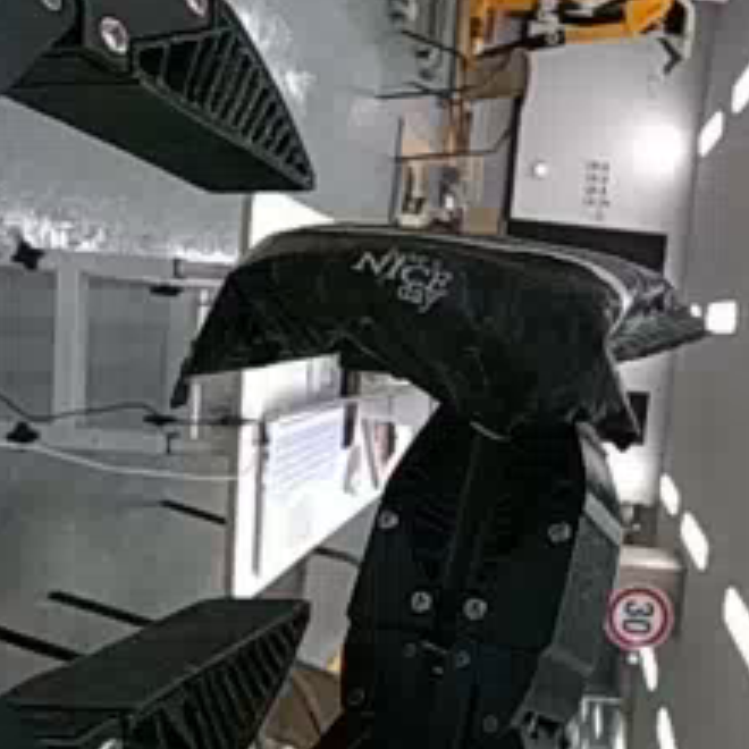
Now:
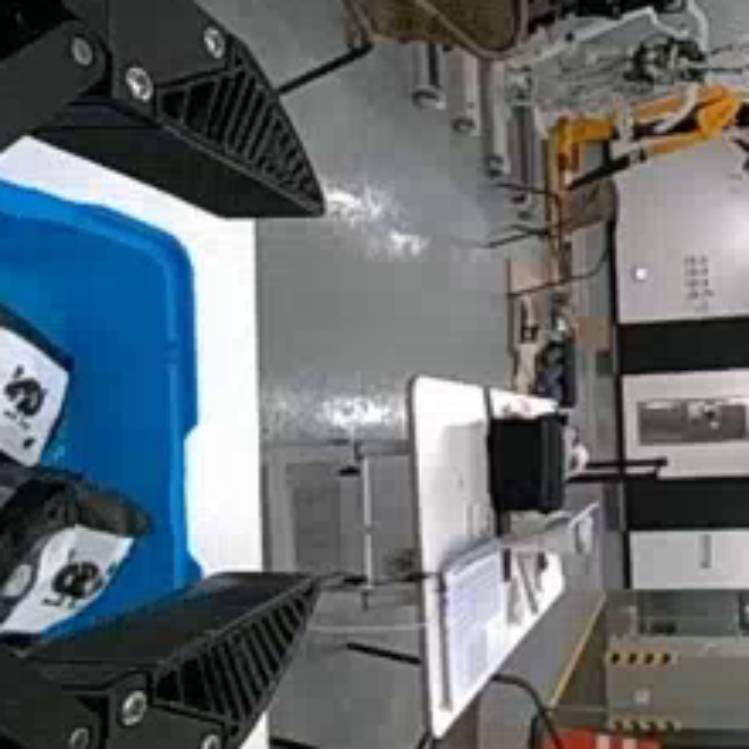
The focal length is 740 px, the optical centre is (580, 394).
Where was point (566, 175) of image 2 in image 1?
[478, 42]
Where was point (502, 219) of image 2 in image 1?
[400, 71]
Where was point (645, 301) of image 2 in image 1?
[541, 198]
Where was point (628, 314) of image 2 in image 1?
[521, 209]
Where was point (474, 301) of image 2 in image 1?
[358, 158]
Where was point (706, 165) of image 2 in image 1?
[626, 61]
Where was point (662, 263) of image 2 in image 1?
[563, 162]
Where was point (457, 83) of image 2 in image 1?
out of view
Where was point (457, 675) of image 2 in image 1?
[272, 540]
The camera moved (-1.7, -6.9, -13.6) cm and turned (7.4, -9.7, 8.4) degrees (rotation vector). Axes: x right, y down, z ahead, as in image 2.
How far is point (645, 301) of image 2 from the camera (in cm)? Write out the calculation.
In image 1: (541, 198)
Lens distortion: small
Corrected for the turn = (541, 198) rotated by (-7.4, 9.7, -8.4) degrees = (645, 295)
Shift in y = 295 - 301 = -6 px, too small to triangulate
Depth by eye: about 892.2 cm
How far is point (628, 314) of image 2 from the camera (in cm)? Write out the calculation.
In image 1: (521, 209)
Lens distortion: small
Corrected for the turn = (521, 209) rotated by (-7.4, 9.7, -8.4) degrees = (627, 309)
Shift in y = 309 - 314 = -5 px, too small to triangulate
Depth by eye: about 895.7 cm
